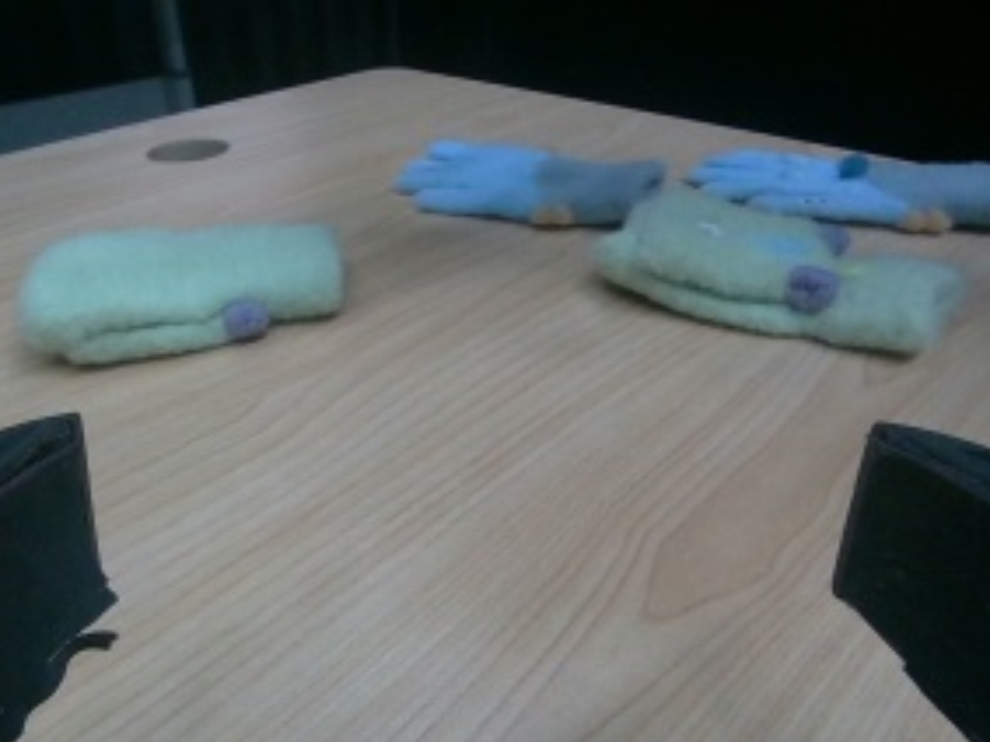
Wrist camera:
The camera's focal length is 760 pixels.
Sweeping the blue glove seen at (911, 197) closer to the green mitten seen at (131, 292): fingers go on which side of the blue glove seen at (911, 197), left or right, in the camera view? right
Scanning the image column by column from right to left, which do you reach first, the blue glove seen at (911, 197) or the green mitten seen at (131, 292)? the blue glove
